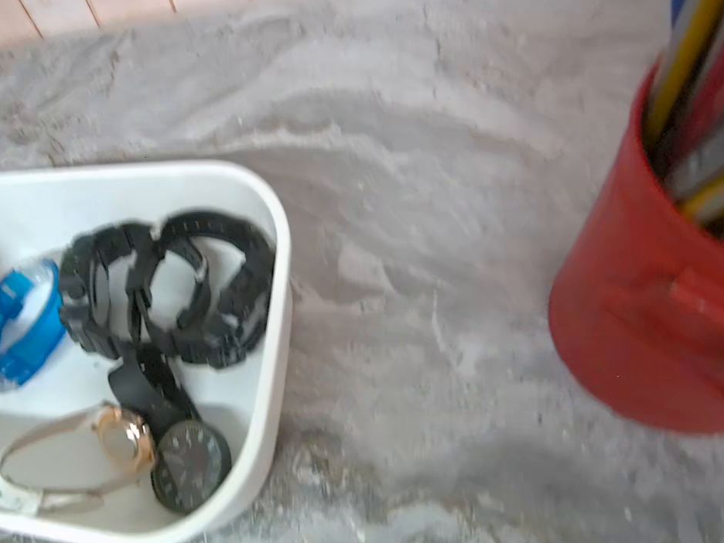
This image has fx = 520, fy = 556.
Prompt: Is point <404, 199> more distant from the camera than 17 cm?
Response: yes

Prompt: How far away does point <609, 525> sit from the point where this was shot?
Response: about 22.8 cm

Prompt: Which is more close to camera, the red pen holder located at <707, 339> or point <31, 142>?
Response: the red pen holder located at <707, 339>

